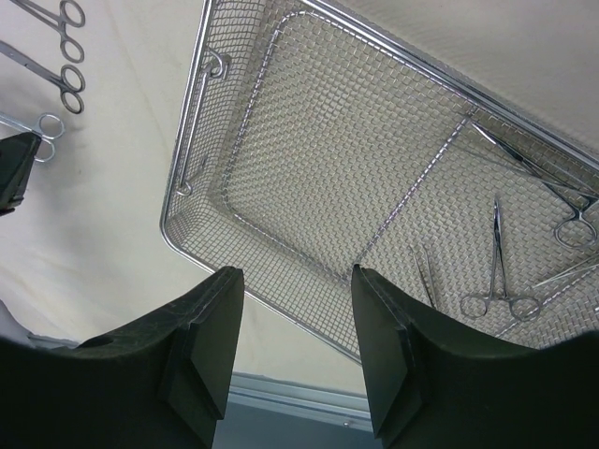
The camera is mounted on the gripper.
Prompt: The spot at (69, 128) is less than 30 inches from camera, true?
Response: yes

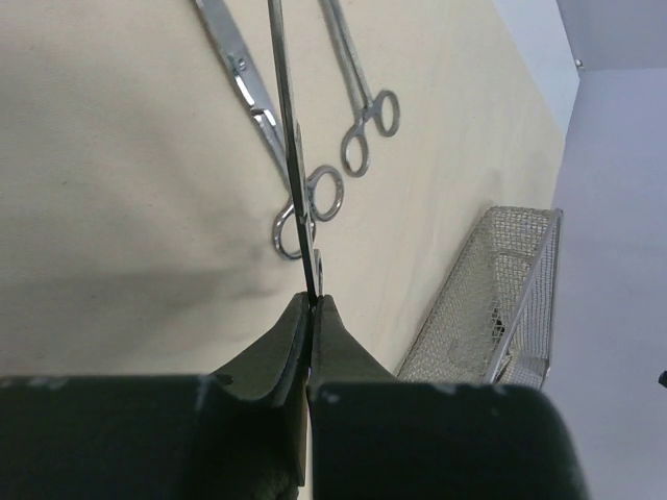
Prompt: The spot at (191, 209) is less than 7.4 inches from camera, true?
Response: yes

